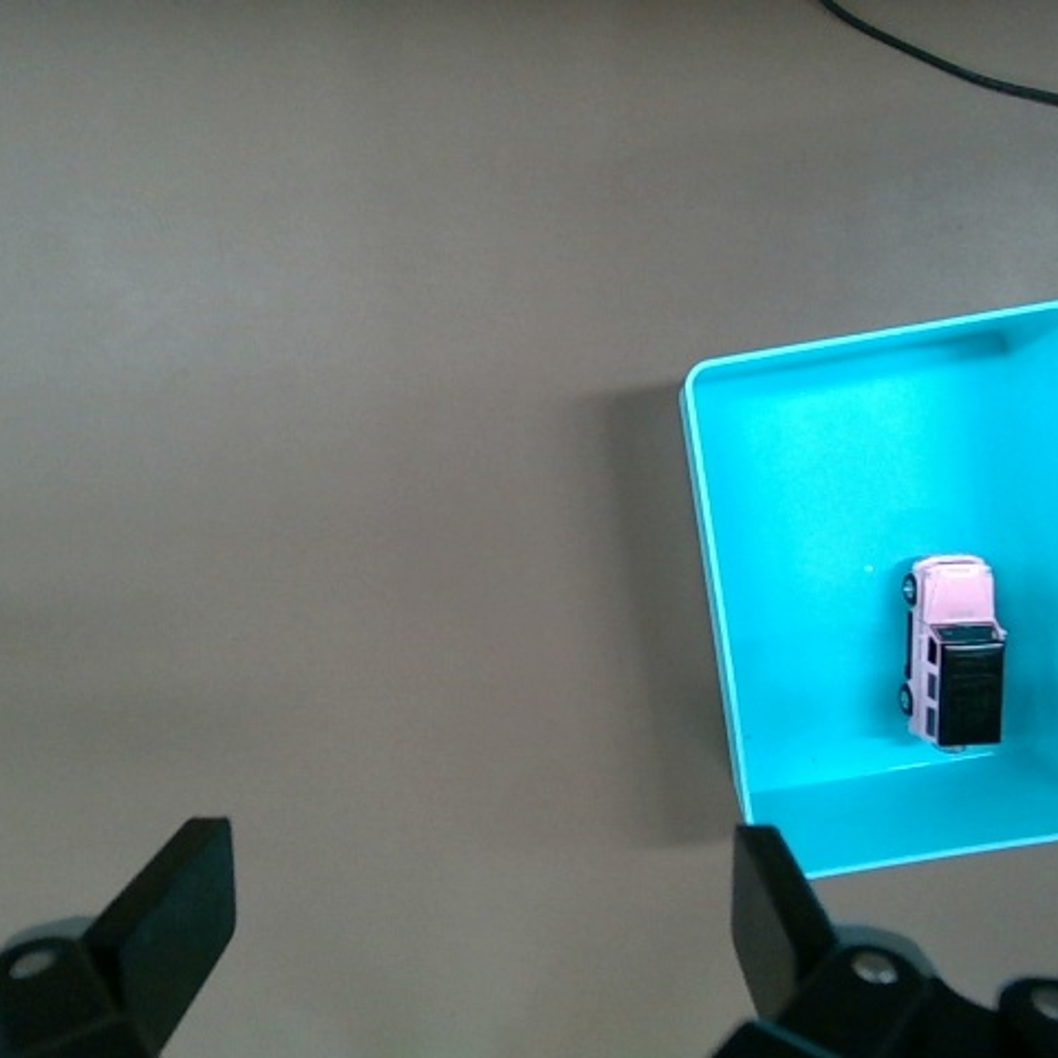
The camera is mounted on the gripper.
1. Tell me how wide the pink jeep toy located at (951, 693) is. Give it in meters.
Width-wise, the pink jeep toy located at (951, 693) comes in at 0.057 meters.
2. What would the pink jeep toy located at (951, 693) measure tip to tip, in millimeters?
In real life, the pink jeep toy located at (951, 693) is about 121 millimeters long.
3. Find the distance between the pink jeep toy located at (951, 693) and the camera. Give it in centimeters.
Seen from the camera, the pink jeep toy located at (951, 693) lies at a depth of 52.1 centimeters.
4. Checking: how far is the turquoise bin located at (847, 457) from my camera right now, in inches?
The turquoise bin located at (847, 457) appears at a camera distance of 22.2 inches.
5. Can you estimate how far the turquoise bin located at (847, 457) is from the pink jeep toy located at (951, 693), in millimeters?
The 3D distance between the pink jeep toy located at (951, 693) and the turquoise bin located at (847, 457) comes to 162 millimeters.
